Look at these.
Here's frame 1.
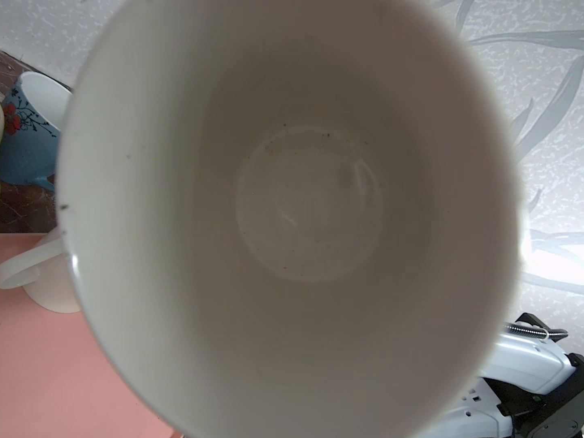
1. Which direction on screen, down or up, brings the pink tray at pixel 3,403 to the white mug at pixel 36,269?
up
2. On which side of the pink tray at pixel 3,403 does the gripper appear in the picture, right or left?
right
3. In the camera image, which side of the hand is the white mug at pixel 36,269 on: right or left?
left
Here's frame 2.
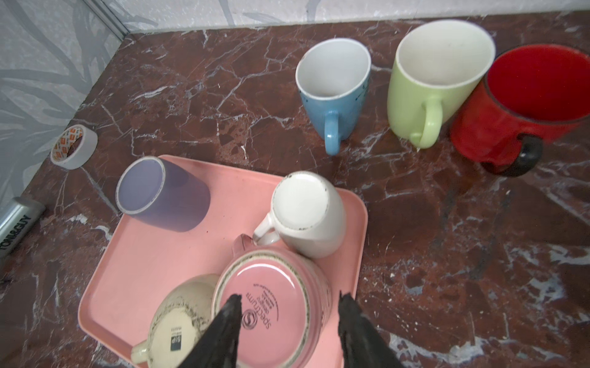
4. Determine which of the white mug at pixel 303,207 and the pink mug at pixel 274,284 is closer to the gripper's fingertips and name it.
the pink mug
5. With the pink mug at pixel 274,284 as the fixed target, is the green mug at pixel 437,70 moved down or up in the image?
down
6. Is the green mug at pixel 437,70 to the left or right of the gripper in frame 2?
right
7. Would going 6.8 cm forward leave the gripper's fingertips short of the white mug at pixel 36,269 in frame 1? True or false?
true
